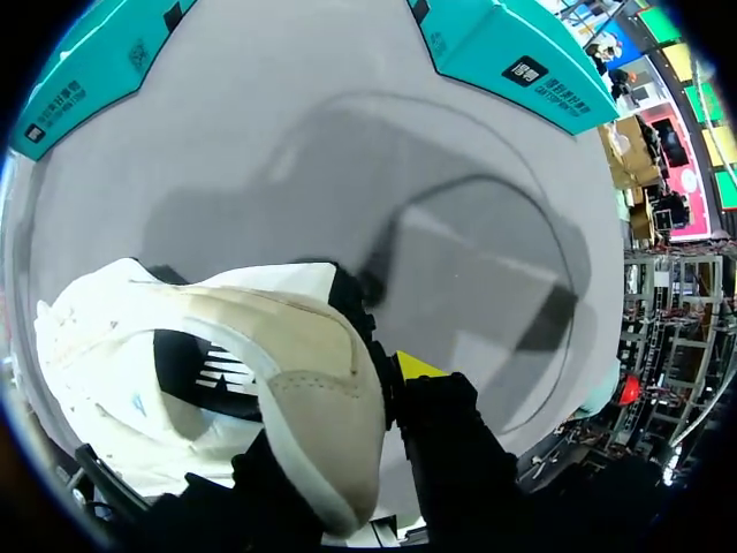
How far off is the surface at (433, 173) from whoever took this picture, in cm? 23.3 cm.
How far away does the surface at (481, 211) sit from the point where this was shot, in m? 0.248 m.
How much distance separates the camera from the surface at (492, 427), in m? 0.253 m.
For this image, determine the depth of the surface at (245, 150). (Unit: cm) 18.3 cm.
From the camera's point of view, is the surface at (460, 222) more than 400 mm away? No.
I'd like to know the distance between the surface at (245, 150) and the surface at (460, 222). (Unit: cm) 22.2 cm.
